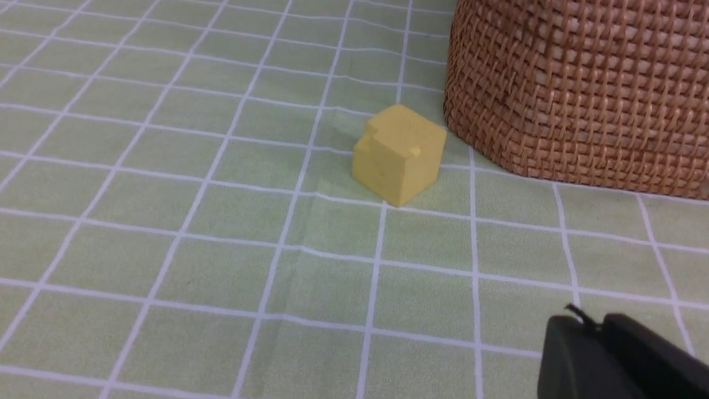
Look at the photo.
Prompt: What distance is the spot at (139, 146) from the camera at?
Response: 0.328 meters.

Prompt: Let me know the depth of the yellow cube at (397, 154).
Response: 0.285 meters.

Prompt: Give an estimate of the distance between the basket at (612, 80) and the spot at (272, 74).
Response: 0.218 meters.

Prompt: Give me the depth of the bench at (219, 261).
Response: 0.270 meters.

